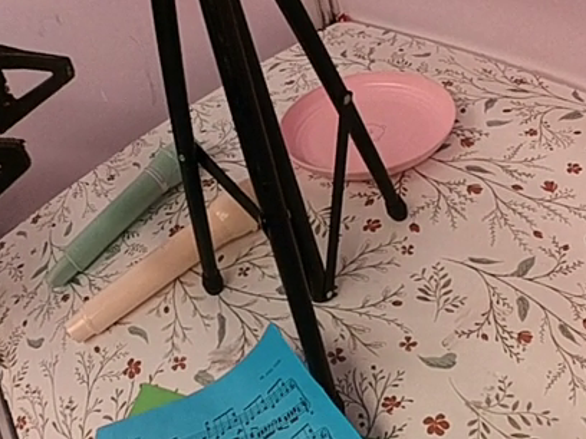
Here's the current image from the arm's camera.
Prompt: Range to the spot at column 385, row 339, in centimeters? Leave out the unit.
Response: 35.7

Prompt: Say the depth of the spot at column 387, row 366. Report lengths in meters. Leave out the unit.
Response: 0.340

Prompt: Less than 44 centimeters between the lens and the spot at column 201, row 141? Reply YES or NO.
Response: NO.

